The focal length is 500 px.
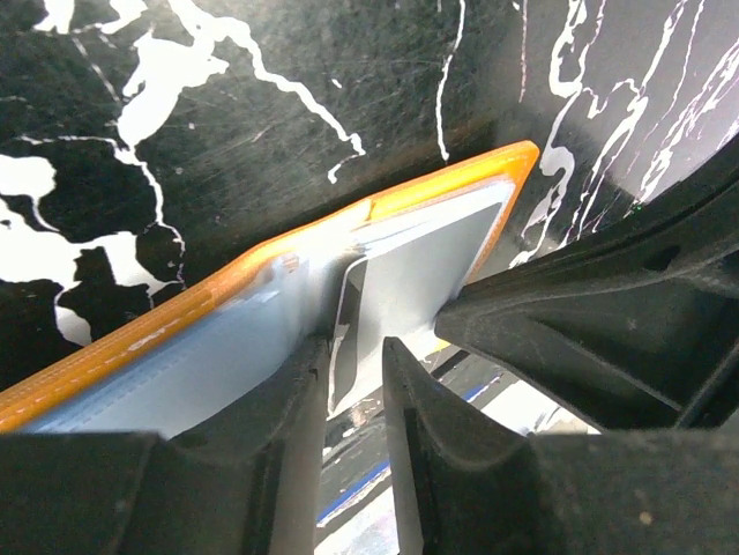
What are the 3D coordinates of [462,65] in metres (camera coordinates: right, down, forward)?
(0.021, -0.048, 0.112)

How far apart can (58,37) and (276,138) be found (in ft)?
0.127

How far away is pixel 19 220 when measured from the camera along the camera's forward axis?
0.072 meters

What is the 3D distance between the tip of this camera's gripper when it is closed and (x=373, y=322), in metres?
0.009

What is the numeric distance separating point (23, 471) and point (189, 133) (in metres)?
0.061

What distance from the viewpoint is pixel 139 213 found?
0.275 ft

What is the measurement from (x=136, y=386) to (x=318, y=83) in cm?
6.8

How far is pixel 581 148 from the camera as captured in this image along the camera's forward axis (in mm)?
186

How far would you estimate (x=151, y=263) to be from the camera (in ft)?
0.303

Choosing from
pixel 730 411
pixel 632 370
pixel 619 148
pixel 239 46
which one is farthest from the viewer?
pixel 619 148

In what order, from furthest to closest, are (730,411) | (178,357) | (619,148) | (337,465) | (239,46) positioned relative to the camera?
(337,465)
(619,148)
(730,411)
(178,357)
(239,46)

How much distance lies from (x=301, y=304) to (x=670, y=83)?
178 mm

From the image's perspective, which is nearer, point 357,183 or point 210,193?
point 210,193

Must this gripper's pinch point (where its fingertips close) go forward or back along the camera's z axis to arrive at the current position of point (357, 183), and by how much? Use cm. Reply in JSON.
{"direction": "back", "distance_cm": 3.3}

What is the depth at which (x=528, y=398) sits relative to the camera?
0.484m

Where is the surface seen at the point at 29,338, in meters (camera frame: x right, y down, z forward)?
(-0.060, 0.011, 0.086)

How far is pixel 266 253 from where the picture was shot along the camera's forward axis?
10.6 centimetres

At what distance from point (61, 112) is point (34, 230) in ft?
0.064

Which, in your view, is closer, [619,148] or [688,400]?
[688,400]

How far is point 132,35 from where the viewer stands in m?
0.066

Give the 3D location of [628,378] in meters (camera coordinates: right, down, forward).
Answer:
(0.075, 0.029, 0.145)

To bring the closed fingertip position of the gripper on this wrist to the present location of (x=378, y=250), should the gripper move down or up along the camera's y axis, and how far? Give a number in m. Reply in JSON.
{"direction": "up", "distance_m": 0.026}

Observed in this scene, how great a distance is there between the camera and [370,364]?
0.559 feet

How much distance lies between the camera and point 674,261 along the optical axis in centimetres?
12.2

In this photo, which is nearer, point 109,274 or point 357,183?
point 109,274

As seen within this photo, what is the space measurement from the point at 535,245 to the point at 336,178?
14.0 cm

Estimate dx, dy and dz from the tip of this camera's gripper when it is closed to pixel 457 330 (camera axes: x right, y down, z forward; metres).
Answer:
(0.036, -0.001, 0.026)
